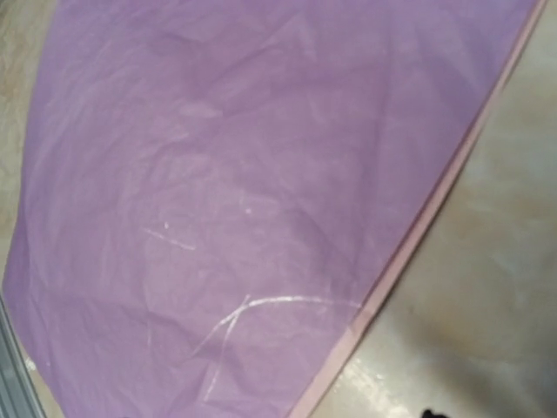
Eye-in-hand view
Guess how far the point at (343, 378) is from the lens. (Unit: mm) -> Relative to the camera, the point at (343, 378) sits at a depth of 141 millimeters.
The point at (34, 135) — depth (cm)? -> The point at (34, 135) sits 32.6 centimeters from the camera.
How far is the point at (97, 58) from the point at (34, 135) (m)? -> Measured in 3D, the distance from the point at (97, 58) to the point at (34, 135) is 0.101 meters.
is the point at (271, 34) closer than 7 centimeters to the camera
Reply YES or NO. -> NO
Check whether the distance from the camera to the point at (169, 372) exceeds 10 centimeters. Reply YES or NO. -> YES
